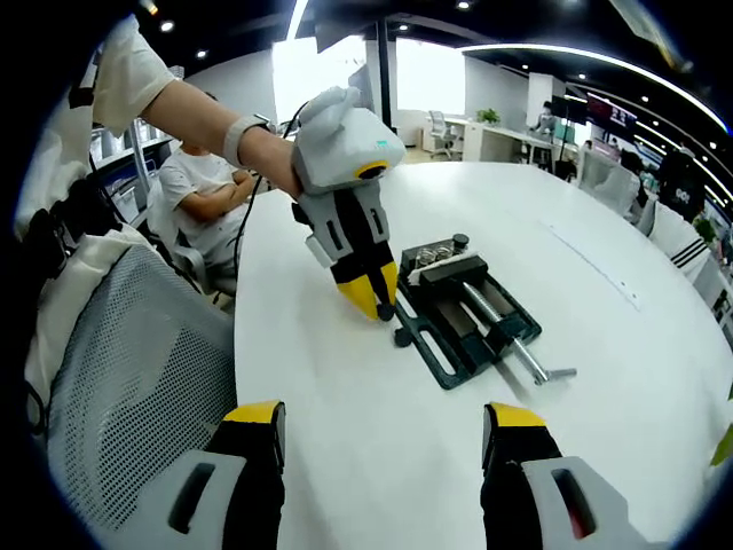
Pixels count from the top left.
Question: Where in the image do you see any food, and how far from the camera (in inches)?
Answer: I can't find the food in this picture.

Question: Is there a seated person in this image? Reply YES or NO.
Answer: YES

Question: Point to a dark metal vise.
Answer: (470, 311)

